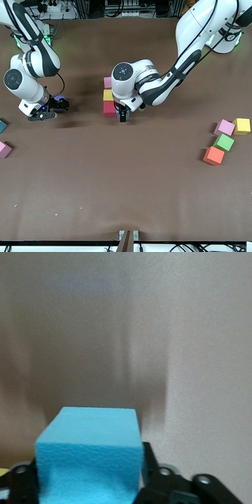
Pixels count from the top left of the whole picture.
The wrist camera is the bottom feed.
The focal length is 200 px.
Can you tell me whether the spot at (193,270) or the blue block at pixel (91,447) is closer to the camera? blue block at pixel (91,447)
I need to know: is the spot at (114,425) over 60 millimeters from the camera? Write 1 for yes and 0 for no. 1
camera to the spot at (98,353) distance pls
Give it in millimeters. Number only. 157
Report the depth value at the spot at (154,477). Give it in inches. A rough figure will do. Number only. 4
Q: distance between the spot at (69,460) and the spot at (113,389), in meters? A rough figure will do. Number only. 0.07
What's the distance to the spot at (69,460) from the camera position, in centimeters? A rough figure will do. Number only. 11
